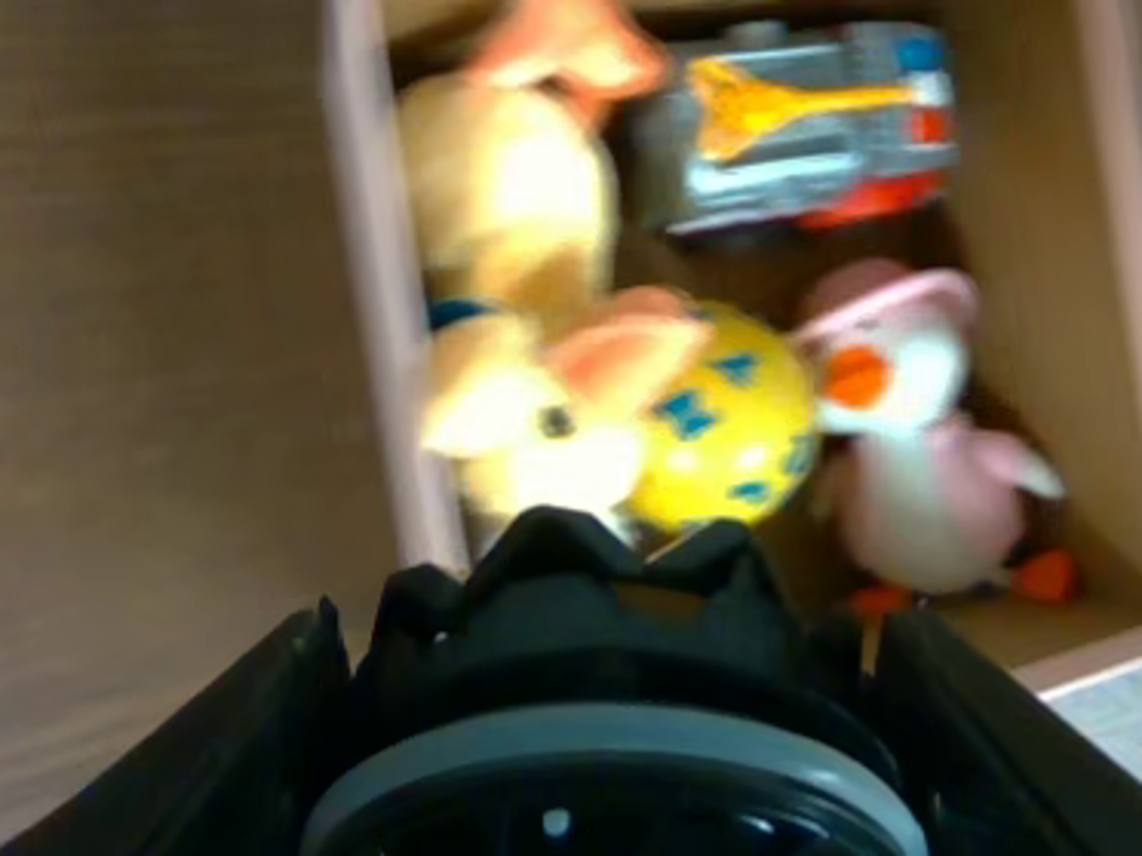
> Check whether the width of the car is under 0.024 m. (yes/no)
No.
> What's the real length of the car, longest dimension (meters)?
~0.085 m.
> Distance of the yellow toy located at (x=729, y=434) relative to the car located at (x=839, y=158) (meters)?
~0.077 m.
